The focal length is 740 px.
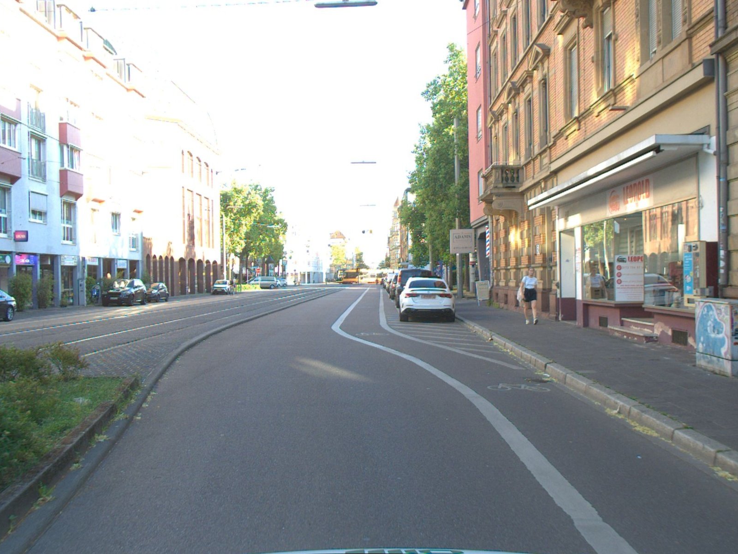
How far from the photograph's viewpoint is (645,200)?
50.2 ft

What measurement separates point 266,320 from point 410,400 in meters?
17.9

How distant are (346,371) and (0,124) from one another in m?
31.8

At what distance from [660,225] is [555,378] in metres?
6.62

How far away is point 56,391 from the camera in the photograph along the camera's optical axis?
8640 mm

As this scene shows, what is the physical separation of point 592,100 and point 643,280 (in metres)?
4.90

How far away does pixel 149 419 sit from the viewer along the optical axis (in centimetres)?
808

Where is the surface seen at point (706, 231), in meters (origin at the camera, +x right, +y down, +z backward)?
(5.59, -0.72, -12.33)

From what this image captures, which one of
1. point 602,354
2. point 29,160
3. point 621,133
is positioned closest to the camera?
point 602,354

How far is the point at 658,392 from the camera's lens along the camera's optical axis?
31.7 ft

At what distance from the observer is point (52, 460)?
5.49 m

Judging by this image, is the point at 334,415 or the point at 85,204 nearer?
the point at 334,415

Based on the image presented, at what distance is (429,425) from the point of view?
7943 mm

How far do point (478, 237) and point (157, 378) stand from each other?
101 feet

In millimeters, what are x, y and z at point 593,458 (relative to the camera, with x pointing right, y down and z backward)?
(1969, 1514, -6558)

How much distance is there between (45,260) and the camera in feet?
146

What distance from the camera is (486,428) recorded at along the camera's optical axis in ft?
25.9

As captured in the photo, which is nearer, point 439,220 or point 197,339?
point 197,339

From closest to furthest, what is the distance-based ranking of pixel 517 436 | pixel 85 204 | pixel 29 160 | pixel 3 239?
pixel 517 436 → pixel 3 239 → pixel 29 160 → pixel 85 204

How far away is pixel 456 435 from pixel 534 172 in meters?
19.6

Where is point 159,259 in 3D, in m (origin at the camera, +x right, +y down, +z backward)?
(-18.76, -1.51, -66.50)

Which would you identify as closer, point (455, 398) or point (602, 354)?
point (455, 398)

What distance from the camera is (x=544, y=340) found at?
55.8 feet
